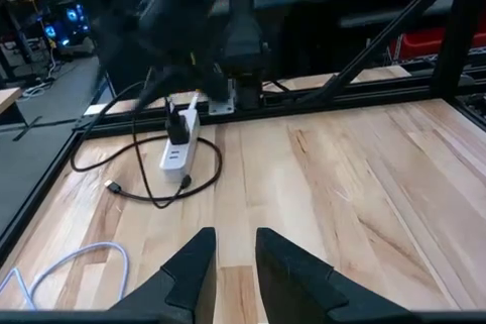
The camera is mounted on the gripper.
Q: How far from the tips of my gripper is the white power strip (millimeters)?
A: Around 432 millimetres
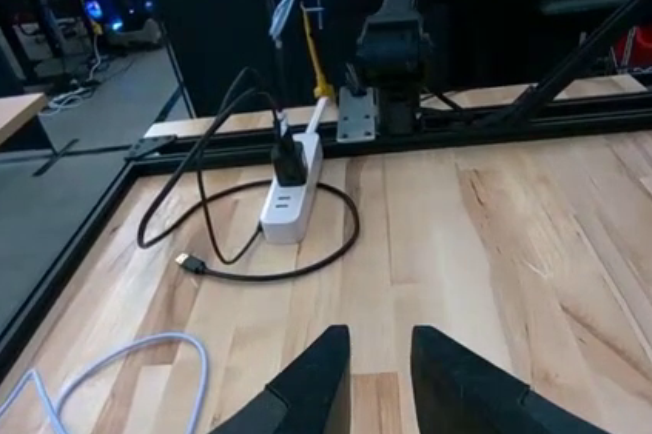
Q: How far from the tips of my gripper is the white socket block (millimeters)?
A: Around 416 millimetres
